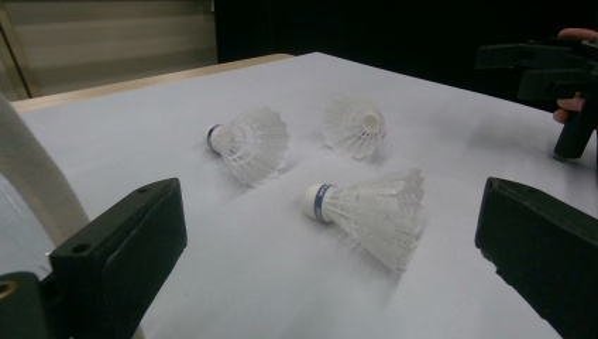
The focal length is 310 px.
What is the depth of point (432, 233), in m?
0.220
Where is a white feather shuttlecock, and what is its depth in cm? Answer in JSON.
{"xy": [354, 119], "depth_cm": 32.6}
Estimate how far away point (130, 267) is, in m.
0.061
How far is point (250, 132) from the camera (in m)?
0.262
